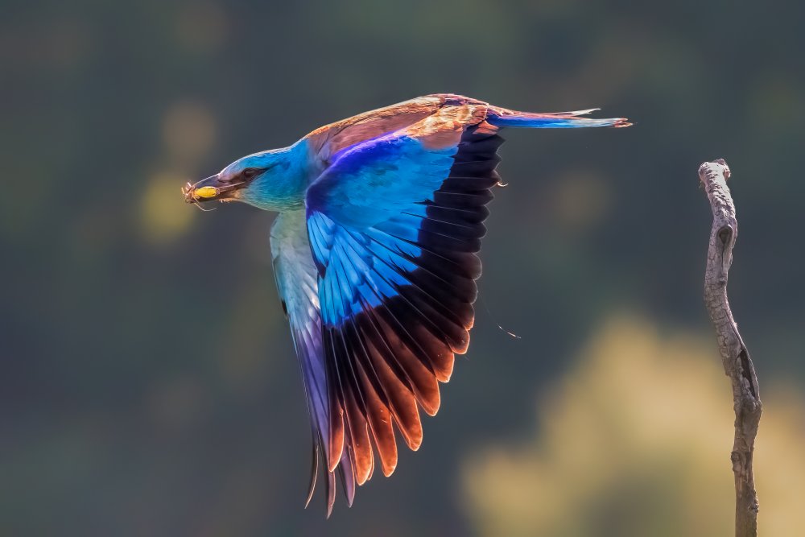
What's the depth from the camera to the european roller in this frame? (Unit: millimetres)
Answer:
969 millimetres
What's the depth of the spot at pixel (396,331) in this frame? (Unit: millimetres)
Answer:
958 millimetres
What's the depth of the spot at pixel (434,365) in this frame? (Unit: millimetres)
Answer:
945 millimetres
